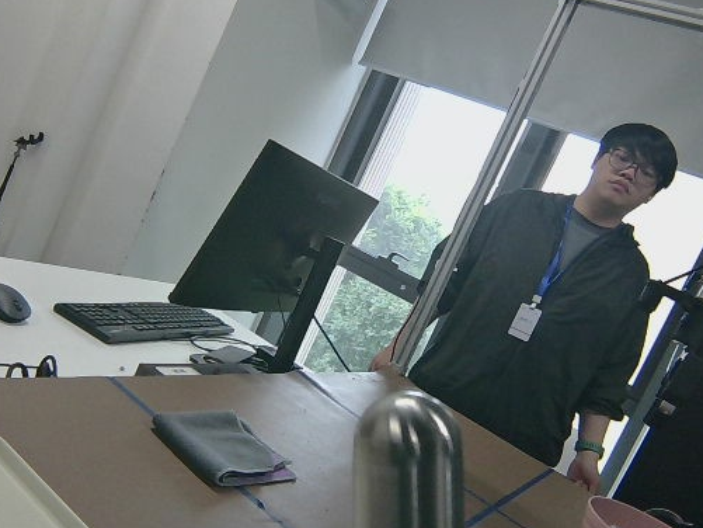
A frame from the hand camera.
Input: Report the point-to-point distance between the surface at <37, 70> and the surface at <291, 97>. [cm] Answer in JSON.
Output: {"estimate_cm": 97}
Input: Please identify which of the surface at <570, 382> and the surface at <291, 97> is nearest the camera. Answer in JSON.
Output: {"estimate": "surface at <570, 382>"}
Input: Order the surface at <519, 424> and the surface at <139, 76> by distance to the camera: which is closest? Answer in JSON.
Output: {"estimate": "surface at <519, 424>"}
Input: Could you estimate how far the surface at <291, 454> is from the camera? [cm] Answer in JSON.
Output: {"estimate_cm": 80}
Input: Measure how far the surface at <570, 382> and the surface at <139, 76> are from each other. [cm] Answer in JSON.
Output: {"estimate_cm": 182}
